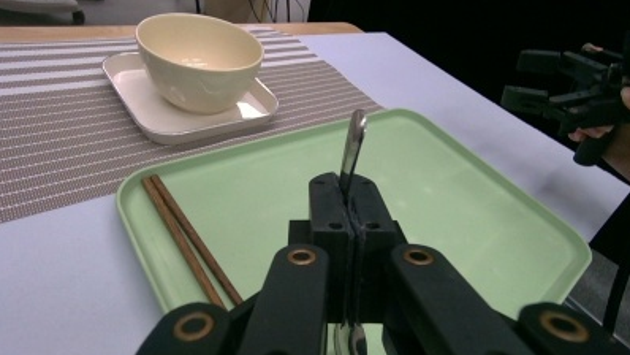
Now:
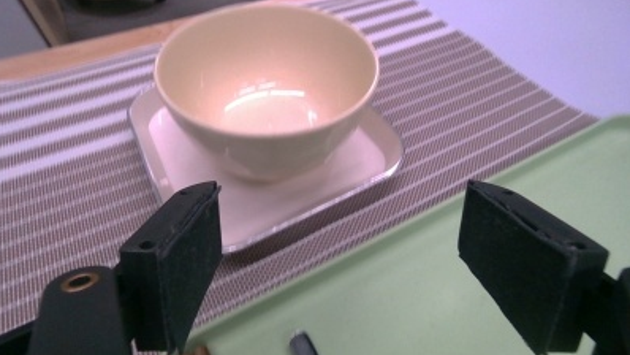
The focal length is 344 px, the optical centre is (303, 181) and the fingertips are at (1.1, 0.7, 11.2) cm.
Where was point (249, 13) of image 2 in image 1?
[189, 18]
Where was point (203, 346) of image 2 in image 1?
[156, 175]
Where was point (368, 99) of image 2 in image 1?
[254, 63]
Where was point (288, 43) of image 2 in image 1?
[212, 39]
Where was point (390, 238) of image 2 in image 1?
[264, 142]
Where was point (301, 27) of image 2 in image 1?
[220, 31]
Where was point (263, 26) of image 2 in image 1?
[197, 27]
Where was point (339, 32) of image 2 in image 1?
[242, 35]
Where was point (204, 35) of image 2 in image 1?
[161, 24]
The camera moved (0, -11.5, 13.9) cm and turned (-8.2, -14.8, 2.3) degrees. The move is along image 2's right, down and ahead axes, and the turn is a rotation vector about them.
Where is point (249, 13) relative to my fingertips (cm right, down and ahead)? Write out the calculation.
In image 1: (189, 18)
Lens distortion: small
With the camera's turn undone = (189, 18) rotated by (8.2, 14.8, -2.3) degrees = (269, -33)
Shift in y = -33 - 13 = -46 px
Pixels from centre = -33 - 181 = -214 px
Depth = (focal length × move down - pixels from centre × move ahead) / shift = (344 × (-11.5) - (-214) × 13.9) / (-46) = (-3956 - (-2974.6)) / (-46) = -981.4 / (-46) = 21.3 cm
Right of the camera = (x - centre x) × depth / focal length = (249 - 303) × 21.3 / 344 = -3.3 cm
Down from the camera = (y - centre y) × depth / focal length = (13 - 181) × 21.3 / 344 = -10.4 cm
Offset = (right, down, depth) - fingertips = (-3.3, -10.4, 21.3) - (1.1, 0.7, 11.2) = (-4.4, -11.1, 10.1) cm
Between the fingers? no
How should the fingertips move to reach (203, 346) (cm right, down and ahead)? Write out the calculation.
In image 1: (156, 175)
Lens distortion: small
With the camera's turn undone = (156, 175) rotated by (8.2, 14.8, -2.3) degrees = (251, 131)
Shift in y = 131 - 346 = -215 px
Pixels from centre = 131 - 181 = -50 px
Depth = (focal length × move down - pixels from centre × move ahead) / shift = (344 × (-11.5) - (-50) × 13.9) / (-215) = (-3956 - (-695)) / (-215) = -3261 / (-215) = 15.2 cm
Right of the camera = (x - centre x) × depth / focal length = (203 - 303) × 15.2 / 344 = -4.4 cm
Down from the camera = (y - centre y) × depth / focal length = (346 - 181) × 15.2 / 344 = 7.3 cm
Offset = (right, down, depth) - fingertips = (-4.4, 7.3, 15.2) - (1.1, 0.7, 11.2) = (-5.5, 6.6, 4.0) cm
Between the fingers? no
